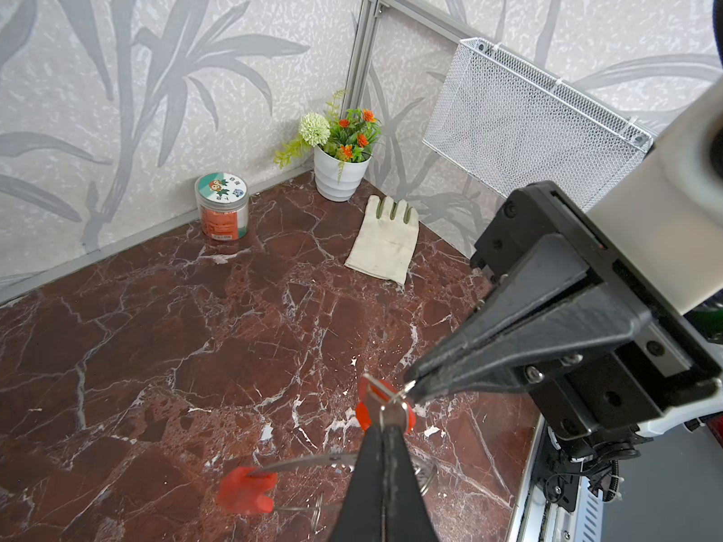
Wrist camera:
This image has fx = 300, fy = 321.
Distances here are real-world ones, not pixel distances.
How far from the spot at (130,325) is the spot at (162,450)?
It's about 6.9 in.

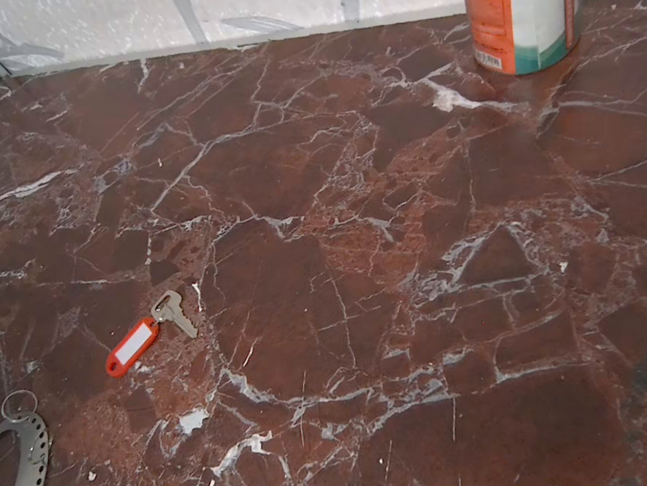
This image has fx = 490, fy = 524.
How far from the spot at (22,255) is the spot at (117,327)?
It's about 6.8 in.

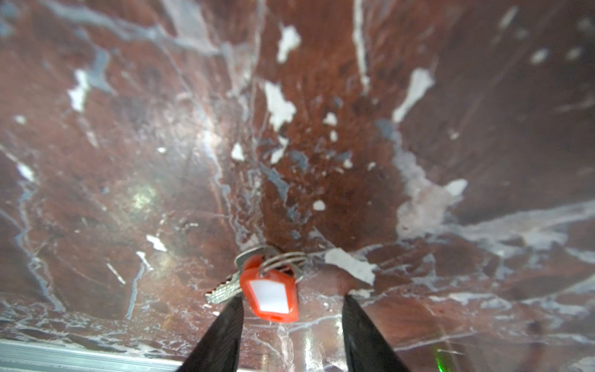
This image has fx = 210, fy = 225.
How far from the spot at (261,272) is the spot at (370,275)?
It's about 1.7 in.

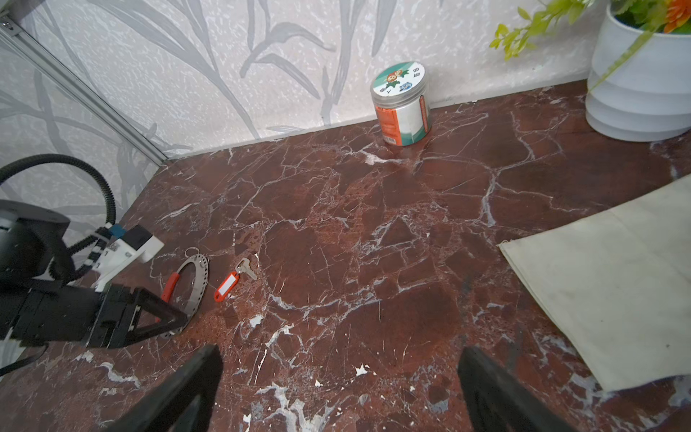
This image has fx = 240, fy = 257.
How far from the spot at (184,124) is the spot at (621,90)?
It's about 32.4 in.

